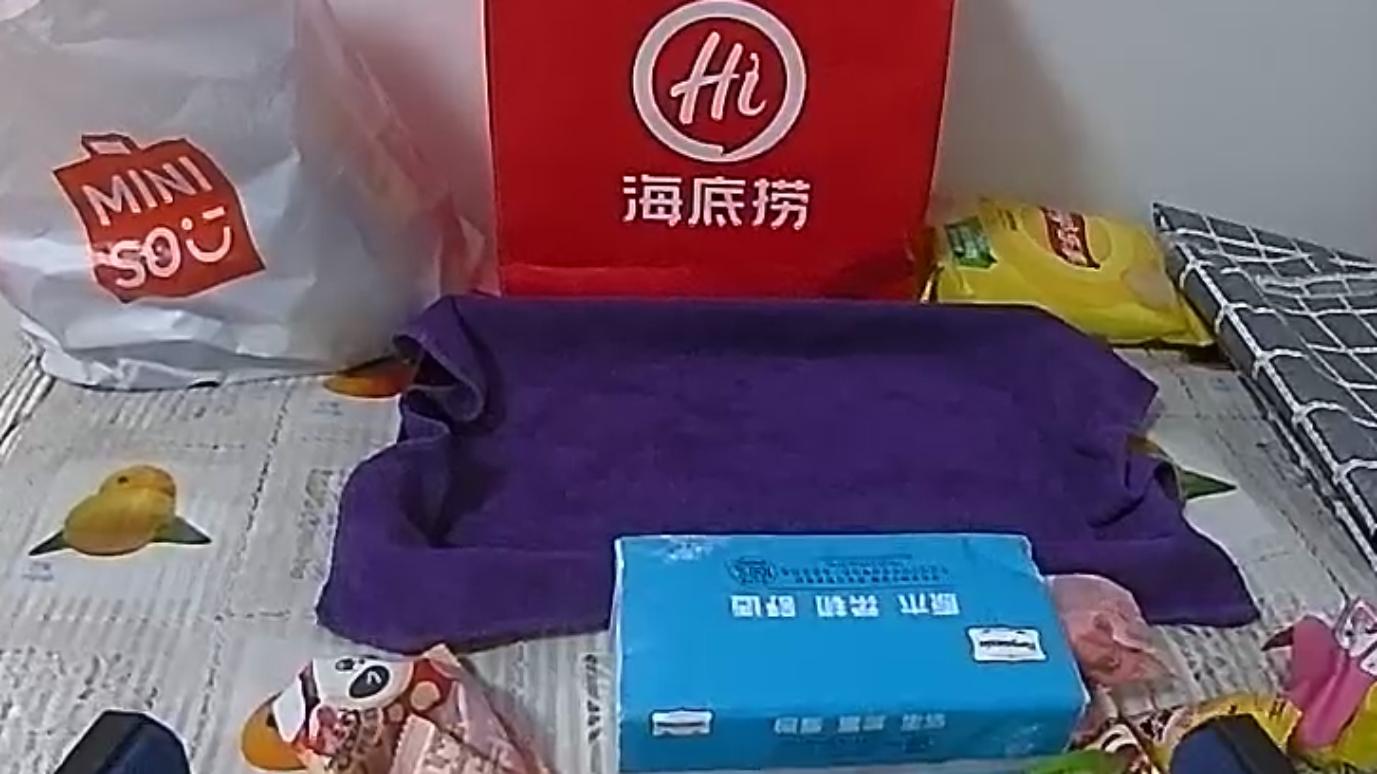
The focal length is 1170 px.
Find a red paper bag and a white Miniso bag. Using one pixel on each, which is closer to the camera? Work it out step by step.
Red paper bag: pixel (723, 59), depth ~ 54.9 cm
White Miniso bag: pixel (133, 133), depth ~ 48.6 cm
Comparison: 48.6 < 54.9
Closer: white Miniso bag
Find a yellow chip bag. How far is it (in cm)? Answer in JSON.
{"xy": [1051, 270], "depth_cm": 65.0}
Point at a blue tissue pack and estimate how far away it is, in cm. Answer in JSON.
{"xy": [843, 661], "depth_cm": 36.7}
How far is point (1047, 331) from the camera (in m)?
0.60
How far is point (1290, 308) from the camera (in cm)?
66.8
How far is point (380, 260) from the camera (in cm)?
58.1
